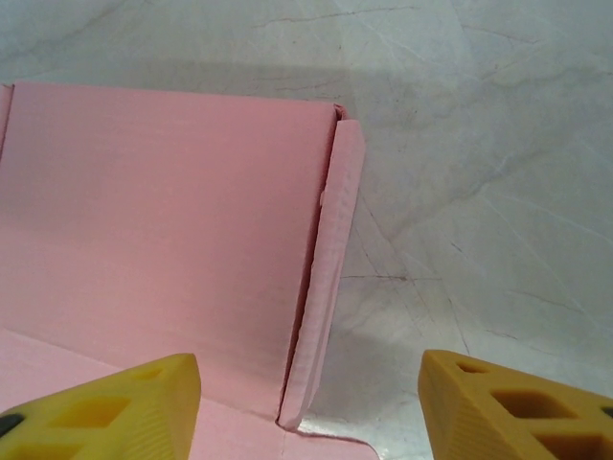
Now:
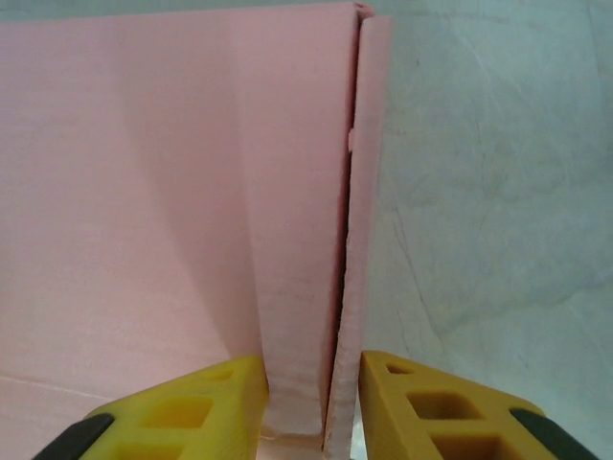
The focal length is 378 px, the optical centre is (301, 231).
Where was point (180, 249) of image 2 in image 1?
[181, 180]
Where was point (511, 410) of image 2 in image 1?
on the gripper
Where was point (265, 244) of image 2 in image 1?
[237, 161]
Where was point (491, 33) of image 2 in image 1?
[386, 17]
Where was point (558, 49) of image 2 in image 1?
[433, 19]
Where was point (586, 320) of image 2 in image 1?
[495, 204]
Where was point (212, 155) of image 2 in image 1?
[196, 112]
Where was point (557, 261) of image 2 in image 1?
[464, 164]
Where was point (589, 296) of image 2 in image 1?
[493, 186]
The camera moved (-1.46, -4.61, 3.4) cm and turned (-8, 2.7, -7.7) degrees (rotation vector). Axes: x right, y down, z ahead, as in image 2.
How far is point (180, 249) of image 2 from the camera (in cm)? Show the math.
Match in image 1: (181, 180)
Lens distortion: small
Corrected for the turn = (181, 180) rotated by (8, -2.7, 7.7) degrees = (169, 106)
Parallax in y = 106 - 249 = -143 px
Pixels from centre = 106 - 231 = -125 px
Depth = (focal length * move down - pixels from centre * move ahead) / parallax = (378 * (-4.61) - (-125) * 3.4) / (-143) = (-1742.58 - (-425)) / (-143) = -1317.58 / (-143) = 9.2 cm
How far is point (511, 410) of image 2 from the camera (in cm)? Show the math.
Match in image 1: it moves with the camera, so can't triangulate
Estimated depth ~ 6.2 cm
